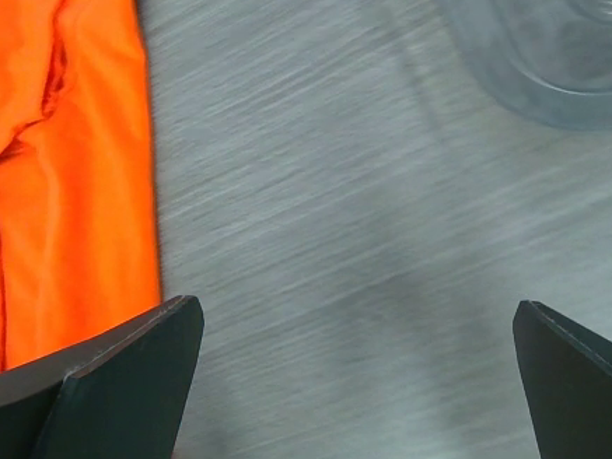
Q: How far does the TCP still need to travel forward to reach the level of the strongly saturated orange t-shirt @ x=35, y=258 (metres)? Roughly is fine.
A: 0.11 m.
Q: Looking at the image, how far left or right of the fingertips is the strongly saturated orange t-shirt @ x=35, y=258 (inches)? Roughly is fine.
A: Left: 7 in.
